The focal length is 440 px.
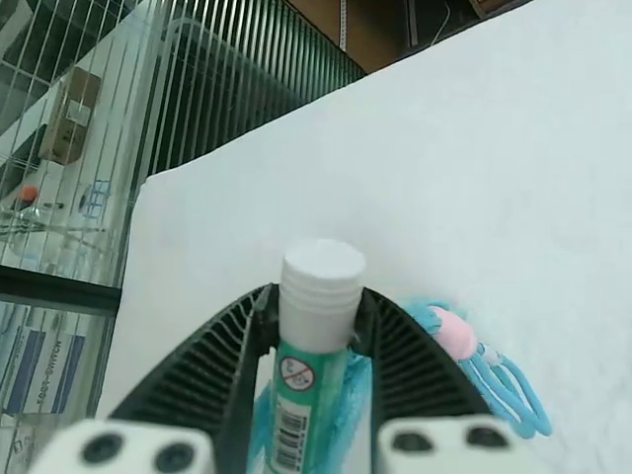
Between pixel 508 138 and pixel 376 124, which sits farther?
pixel 376 124

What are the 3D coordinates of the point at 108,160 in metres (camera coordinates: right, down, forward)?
(-0.385, -0.136, 0.790)

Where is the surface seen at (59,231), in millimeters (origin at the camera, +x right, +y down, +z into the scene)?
(-410, -9, 688)

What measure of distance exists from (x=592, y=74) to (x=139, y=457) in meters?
0.367

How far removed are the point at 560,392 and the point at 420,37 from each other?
153.6 cm

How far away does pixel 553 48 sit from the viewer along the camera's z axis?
1.135ft

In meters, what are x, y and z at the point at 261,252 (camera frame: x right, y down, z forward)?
(-0.072, 0.017, 0.492)

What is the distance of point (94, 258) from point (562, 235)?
2.187 feet

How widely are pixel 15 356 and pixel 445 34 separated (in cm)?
147.5

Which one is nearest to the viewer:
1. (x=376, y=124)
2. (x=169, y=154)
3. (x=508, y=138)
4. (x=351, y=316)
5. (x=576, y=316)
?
(x=351, y=316)

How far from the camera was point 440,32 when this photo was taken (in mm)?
1511

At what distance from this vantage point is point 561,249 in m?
0.297

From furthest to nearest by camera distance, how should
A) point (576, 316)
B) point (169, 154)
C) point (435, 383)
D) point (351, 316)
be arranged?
point (169, 154)
point (576, 316)
point (351, 316)
point (435, 383)

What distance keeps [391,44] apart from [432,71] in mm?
1255

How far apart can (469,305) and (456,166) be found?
117 millimetres

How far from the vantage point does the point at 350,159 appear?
1.482 ft

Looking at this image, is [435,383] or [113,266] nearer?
[435,383]

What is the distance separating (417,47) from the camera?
1.560 metres

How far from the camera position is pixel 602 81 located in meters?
0.314

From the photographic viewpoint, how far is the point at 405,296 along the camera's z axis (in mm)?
358

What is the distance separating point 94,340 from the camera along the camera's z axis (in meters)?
0.705

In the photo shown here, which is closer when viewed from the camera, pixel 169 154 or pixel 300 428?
pixel 300 428

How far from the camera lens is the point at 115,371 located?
62.2 centimetres
